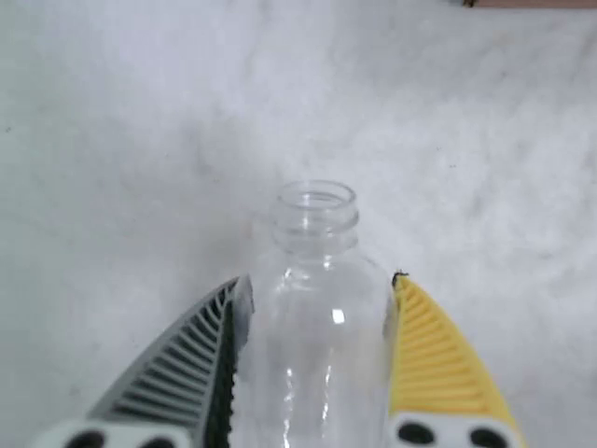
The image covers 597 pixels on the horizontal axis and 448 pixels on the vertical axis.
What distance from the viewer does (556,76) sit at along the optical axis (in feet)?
0.434

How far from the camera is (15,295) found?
0.164 metres

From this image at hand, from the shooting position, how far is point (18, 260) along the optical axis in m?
0.161

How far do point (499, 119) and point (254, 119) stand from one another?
0.080 m

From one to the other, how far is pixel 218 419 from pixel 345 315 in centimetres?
5.6

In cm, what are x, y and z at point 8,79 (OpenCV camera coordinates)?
(-10.3, -5.2, 14.9)

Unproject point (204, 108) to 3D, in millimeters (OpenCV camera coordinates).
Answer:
(-33, -40, 145)

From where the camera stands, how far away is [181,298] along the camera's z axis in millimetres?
158

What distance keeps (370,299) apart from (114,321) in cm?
9.8

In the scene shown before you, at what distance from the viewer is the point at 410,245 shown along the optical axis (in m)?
0.146

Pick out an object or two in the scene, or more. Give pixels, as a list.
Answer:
- clear bottle (317, 307)

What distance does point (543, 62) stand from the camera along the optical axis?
0.433 ft

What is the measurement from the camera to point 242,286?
0.453ft

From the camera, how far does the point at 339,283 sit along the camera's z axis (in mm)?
141

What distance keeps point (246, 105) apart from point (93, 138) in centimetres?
5.7
